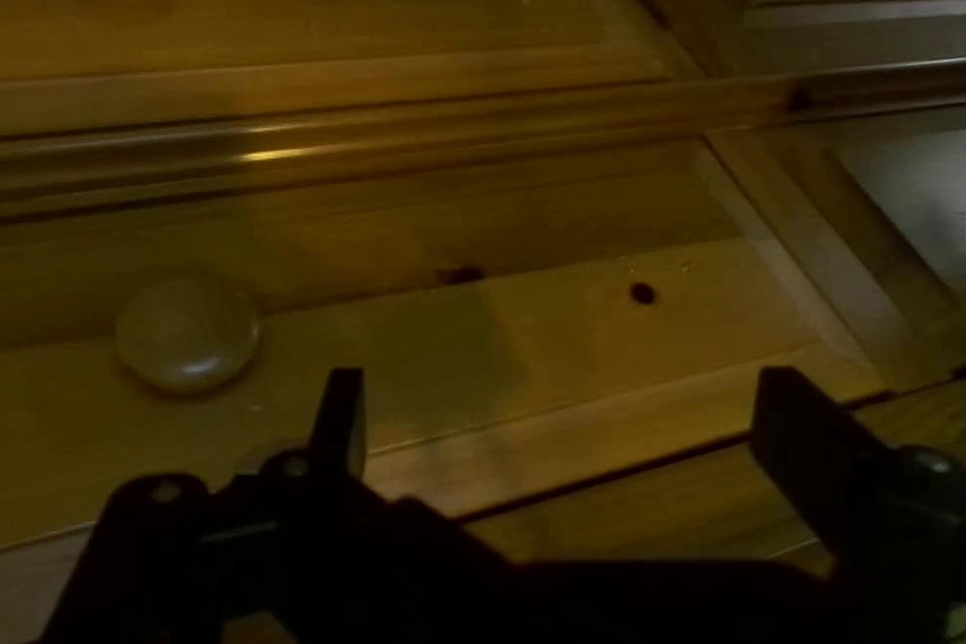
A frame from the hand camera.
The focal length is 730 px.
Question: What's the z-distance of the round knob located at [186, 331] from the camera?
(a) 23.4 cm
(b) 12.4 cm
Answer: (a) 23.4 cm

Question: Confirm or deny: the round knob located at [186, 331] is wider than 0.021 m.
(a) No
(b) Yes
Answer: (b) Yes

